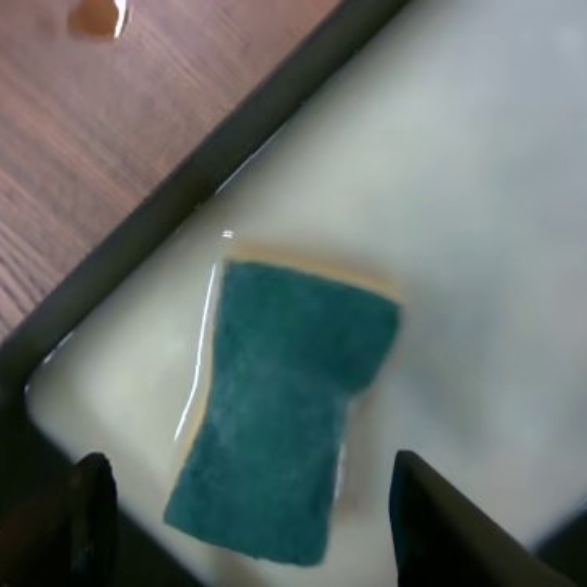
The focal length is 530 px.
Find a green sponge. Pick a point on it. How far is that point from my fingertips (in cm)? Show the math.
Where the fingertips would meet: pixel (248, 481), depth ≈ 9.5 cm
Green sponge: pixel (286, 406), depth ≈ 15.7 cm
Forward = object depth - fingertip depth = 15.7 - 9.5 = 6.2 cm
Right of the fingertips ≈ 1.1 cm
Down from the fingertips ≈ -0.1 cm
Straight-line distance = sqrt(forward^2 + right^2 + down^2) = sqrt(6.2^2 + 1.1^2 + (-0.1)^2) = 6.3 cm
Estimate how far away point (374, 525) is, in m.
0.190
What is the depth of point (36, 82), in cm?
17.2
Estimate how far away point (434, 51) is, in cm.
16.5
